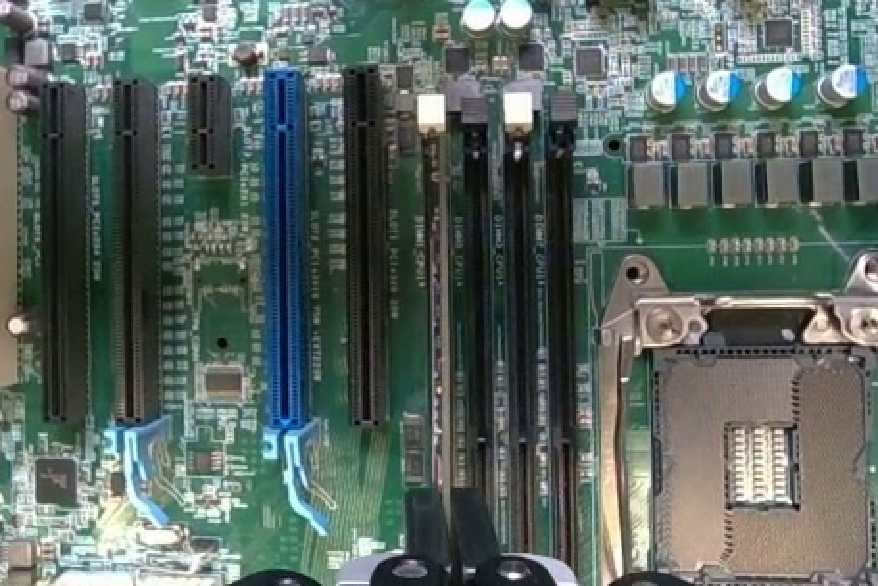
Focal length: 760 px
How broad is the bare CPU socket at (759, 456) (cm)?
Answer: 4.8cm
